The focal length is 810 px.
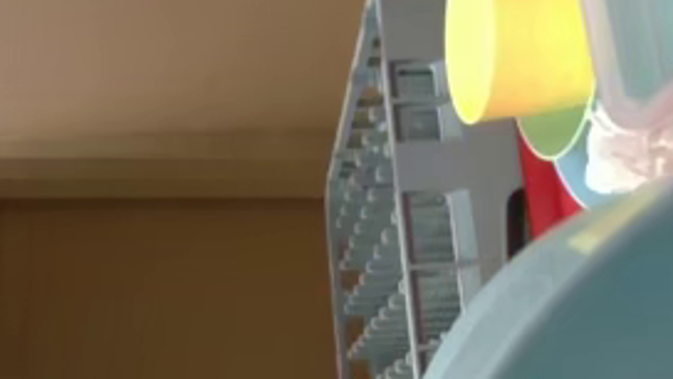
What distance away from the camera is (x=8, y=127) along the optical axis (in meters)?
1.085

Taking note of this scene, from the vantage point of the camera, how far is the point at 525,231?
1.667 ft

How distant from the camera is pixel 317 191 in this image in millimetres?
1249

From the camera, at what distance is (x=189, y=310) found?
1192 mm

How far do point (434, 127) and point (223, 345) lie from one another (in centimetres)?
73.1

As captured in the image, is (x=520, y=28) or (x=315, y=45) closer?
(x=520, y=28)

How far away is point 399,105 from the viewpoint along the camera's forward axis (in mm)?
542

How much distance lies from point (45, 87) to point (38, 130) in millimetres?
104

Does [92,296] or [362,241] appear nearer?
[362,241]

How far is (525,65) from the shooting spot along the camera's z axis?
0.339m

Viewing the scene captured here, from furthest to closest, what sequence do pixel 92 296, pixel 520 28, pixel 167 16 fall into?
pixel 92 296, pixel 167 16, pixel 520 28

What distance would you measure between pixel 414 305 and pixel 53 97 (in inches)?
26.73

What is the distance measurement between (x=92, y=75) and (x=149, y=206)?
0.305 metres

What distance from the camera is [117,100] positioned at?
104.4 cm

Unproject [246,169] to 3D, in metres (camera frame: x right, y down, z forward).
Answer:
(-0.129, -0.026, 1.193)

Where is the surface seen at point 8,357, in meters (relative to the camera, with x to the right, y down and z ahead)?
(-0.465, 0.242, 1.155)

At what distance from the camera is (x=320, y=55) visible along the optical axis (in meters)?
0.996

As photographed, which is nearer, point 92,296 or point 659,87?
point 659,87

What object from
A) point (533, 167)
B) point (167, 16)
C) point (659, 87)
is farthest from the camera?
point (167, 16)

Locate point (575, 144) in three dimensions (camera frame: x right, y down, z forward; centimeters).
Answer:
(11.7, -2.1, 39.0)

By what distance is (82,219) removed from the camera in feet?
4.044

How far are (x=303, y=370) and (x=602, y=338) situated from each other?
3.590ft
